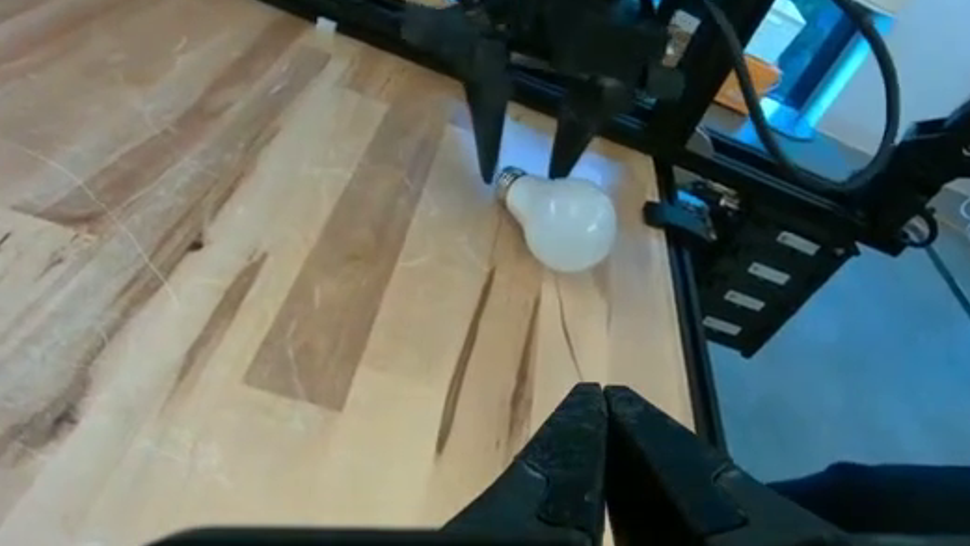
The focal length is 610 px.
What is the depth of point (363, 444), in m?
0.273
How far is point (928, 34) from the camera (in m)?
2.521
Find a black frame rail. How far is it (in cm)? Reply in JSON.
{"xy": [693, 317], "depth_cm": 44.2}
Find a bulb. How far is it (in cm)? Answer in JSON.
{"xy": [563, 220], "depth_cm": 39.9}
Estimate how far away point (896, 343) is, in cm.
201.6
